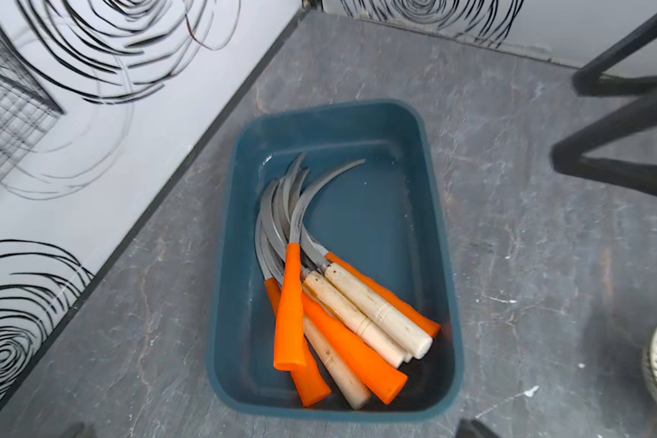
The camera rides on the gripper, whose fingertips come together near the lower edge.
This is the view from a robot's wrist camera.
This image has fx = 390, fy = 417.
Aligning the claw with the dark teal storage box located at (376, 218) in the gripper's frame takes 13 cm to the right and 15 cm down.
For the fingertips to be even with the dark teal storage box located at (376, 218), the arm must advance 37 cm.
